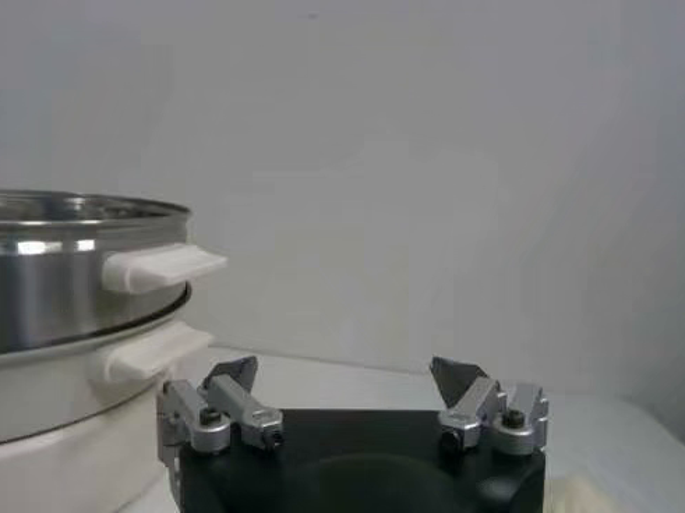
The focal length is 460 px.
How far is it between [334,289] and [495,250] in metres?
0.220

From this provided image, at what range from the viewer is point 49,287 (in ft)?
0.832

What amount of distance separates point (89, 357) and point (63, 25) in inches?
22.90

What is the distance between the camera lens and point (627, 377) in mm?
601

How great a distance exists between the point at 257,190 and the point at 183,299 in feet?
0.949

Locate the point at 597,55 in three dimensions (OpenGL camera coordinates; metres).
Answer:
(0.299, 0.236, -0.544)

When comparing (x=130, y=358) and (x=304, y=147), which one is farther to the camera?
(x=304, y=147)

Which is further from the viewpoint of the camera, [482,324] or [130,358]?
[482,324]

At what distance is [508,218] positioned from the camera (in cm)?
58.7

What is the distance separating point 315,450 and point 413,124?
50.8cm

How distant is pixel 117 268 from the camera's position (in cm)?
27.5

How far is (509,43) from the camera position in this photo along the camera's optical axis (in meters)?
0.556

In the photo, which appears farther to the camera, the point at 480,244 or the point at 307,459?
the point at 480,244

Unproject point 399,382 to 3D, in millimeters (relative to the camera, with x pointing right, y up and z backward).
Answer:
(77, -172, -627)

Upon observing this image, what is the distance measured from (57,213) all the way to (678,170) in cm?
69.9

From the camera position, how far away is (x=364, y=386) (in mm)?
601

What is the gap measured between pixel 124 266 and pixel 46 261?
4.2cm

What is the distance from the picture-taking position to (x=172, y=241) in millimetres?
333

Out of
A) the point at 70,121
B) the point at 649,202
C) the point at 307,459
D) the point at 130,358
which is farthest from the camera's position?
the point at 70,121

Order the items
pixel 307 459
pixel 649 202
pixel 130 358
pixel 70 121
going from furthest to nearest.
pixel 70 121
pixel 649 202
pixel 130 358
pixel 307 459

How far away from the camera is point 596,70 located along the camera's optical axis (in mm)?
546

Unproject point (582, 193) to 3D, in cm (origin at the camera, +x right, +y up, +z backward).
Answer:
(29.4, 7.8, -57.0)

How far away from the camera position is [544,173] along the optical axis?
57.2cm
